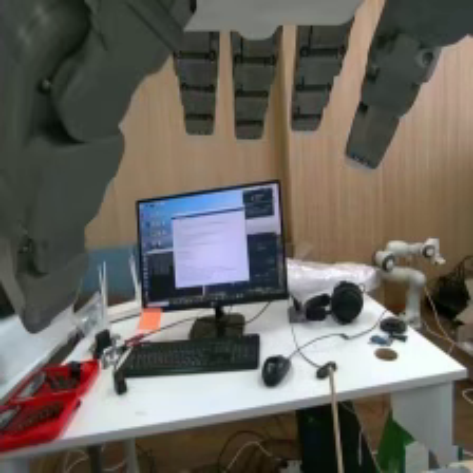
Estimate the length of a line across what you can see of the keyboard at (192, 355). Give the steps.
Actual span ~ 42.3 cm
Opposite edges: (127, 360), (257, 352)
Span in pixels = sqrt((257 - 127)**2 + (360 - 352)**2) = 130 px
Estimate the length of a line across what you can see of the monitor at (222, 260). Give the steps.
Actual span ~ 53.4 cm
Opposite edges: (140, 266), (283, 256)
Span in pixels = sqrt((283 - 140)**2 + (266 - 256)**2) = 143 px
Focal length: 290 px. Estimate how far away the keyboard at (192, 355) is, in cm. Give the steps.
Depth = focal length * actual span / span in pixels = 290 * 42.3 / 130 = 94.4 cm
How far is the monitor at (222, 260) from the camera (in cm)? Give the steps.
Depth = focal length * actual span / span in pixels = 290 * 53.4 / 143 = 108.3 cm
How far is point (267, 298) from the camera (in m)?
1.04
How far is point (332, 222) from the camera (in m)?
2.66
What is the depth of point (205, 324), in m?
1.11
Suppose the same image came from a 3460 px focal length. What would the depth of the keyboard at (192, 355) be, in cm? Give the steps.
Depth = focal length * actual span / span in pixels = 3460 * 42.3 / 130 = 1125.8 cm
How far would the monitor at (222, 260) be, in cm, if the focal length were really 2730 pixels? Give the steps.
Depth = focal length * actual span / span in pixels = 2730 * 53.4 / 143 = 1019.5 cm
